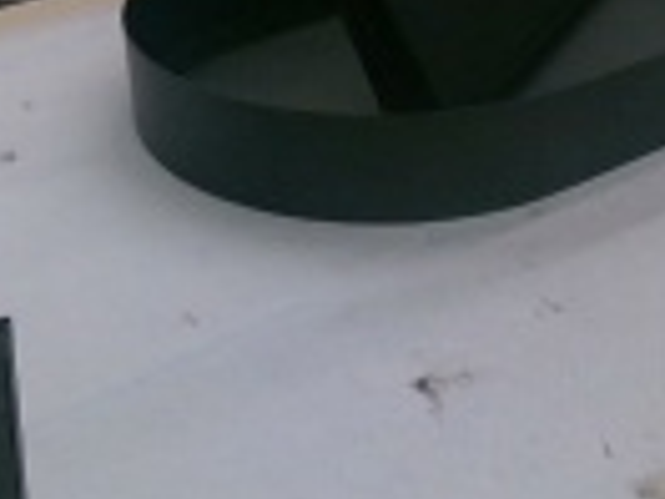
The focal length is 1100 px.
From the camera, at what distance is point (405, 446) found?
0.214 m

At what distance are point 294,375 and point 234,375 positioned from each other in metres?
0.013

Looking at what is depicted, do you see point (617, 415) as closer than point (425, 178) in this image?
Yes

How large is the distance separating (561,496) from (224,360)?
0.259ft

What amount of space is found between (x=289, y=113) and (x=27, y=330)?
8.1 cm

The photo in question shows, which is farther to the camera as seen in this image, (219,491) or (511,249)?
(511,249)

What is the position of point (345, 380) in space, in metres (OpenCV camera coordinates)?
(0.003, 0.028, 0.232)

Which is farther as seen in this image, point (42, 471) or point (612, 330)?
point (612, 330)

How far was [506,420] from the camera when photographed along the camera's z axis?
220 mm

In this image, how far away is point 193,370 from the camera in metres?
0.237

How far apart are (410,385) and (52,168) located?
139 millimetres

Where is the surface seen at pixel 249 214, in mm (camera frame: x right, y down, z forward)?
(-22, -9, 291)

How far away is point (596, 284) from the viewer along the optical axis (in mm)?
259

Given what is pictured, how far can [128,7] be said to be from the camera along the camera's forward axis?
0.334 metres

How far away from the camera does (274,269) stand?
26.9cm

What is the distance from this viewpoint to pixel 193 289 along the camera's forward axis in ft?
0.858

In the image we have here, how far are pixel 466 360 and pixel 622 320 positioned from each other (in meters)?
0.039

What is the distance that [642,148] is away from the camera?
0.308 metres

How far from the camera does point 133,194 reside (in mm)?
302

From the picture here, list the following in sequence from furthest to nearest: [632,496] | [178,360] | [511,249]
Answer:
[511,249] > [178,360] > [632,496]

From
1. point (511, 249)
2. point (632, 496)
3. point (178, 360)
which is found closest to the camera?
point (632, 496)

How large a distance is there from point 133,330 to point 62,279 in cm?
3.0

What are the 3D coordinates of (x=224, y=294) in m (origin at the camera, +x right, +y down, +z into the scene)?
(-0.026, 0.011, 0.260)
